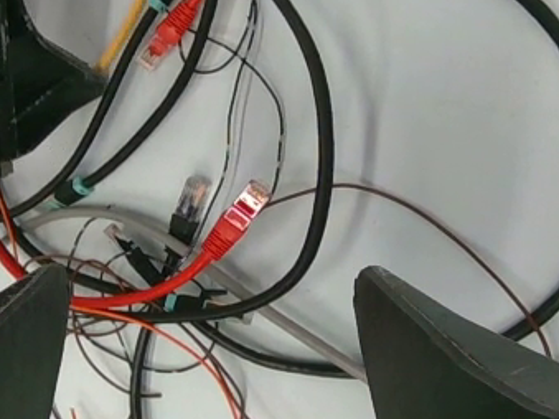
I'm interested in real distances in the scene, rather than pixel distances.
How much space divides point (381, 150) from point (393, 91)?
2.7 centimetres

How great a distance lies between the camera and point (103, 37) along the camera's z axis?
36.9 cm

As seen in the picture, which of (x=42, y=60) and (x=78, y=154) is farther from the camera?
(x=78, y=154)

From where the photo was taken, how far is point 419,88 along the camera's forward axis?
296mm

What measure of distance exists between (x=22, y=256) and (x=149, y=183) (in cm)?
10.2

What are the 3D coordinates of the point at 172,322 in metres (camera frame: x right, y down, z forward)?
(-0.054, 0.057, 0.320)

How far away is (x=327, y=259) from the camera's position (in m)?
0.313

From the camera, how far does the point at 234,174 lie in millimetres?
334

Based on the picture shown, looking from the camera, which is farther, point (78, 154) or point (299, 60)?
point (78, 154)

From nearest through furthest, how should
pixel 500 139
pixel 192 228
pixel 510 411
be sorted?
pixel 510 411 → pixel 500 139 → pixel 192 228

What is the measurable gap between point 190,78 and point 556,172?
18.4 cm

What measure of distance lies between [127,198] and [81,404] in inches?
5.04

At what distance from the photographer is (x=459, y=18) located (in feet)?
0.946

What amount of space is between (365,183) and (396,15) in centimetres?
7.8

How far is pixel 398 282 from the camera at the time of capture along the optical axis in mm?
130

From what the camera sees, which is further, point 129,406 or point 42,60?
point 129,406

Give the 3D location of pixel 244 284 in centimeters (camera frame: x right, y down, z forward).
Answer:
(-1.8, 3.8, 33.1)

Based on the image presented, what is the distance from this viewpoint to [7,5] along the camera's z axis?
0.264 meters

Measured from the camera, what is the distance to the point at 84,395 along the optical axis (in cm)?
37.5

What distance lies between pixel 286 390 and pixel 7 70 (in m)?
0.202

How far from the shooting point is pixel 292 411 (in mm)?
321

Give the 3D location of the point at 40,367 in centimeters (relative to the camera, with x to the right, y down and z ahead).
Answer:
(-4.7, 3.1, 12.2)

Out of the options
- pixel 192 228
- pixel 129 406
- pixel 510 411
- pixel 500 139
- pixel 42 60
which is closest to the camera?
pixel 510 411
